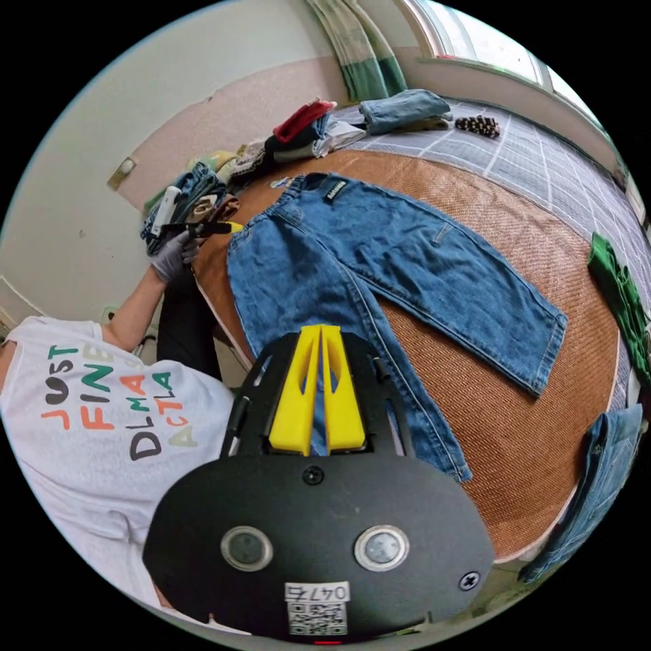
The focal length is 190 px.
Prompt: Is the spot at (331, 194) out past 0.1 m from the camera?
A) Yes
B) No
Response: A

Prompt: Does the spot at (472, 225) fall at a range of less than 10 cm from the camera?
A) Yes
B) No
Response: B

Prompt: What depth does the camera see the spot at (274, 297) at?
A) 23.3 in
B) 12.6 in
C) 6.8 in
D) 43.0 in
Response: B

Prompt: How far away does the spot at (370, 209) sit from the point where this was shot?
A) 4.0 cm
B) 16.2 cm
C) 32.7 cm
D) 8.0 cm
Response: C

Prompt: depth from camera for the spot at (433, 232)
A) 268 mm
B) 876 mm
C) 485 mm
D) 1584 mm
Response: A

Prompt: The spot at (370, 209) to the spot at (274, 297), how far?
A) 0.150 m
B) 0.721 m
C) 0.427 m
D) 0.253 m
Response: D

